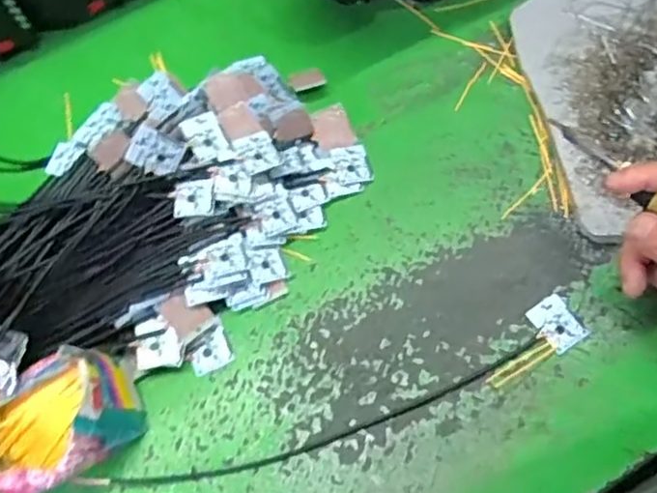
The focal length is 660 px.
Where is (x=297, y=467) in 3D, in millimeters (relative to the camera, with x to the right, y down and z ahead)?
(-17, 127, 389)

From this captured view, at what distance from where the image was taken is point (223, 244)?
0.435m

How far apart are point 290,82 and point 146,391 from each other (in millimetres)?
254

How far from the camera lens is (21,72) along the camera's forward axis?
55.9cm

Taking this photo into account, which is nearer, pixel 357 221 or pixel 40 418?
pixel 40 418

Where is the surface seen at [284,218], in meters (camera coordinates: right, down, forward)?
(-0.029, -0.019, 0.448)

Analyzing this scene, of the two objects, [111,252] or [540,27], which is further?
[540,27]

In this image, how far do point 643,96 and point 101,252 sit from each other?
15.49 inches

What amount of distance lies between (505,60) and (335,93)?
137 mm

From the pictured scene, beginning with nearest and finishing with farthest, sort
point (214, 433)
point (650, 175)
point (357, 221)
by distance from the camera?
point (650, 175)
point (214, 433)
point (357, 221)

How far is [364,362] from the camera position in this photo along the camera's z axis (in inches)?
16.21

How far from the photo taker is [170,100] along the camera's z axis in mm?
488

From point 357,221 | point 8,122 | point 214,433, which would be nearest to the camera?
point 214,433

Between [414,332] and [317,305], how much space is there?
0.066 meters

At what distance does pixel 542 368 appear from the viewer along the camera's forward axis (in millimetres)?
394

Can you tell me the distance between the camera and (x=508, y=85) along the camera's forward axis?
0.489m

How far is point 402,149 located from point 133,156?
0.188 metres

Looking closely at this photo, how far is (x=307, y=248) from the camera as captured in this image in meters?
0.448

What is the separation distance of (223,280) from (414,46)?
24.5 cm

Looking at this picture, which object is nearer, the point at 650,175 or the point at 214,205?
the point at 650,175

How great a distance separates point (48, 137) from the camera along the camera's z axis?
532 millimetres

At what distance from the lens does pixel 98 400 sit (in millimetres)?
383

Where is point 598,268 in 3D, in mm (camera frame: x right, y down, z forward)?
(177, 14, 417)
